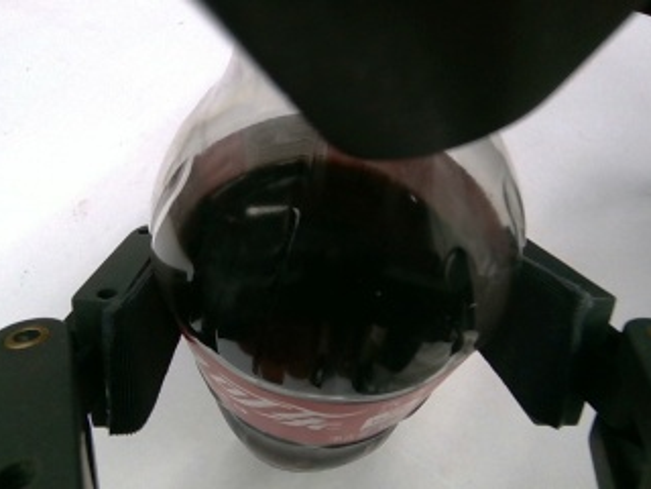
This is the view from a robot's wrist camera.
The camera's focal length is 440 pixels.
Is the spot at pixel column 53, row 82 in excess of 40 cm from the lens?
nope
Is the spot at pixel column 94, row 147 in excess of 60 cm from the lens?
nope
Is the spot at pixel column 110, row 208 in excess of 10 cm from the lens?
yep
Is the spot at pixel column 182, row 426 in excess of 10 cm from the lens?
yep
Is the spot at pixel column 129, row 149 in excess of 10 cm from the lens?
yep
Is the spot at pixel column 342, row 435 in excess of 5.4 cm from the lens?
yep
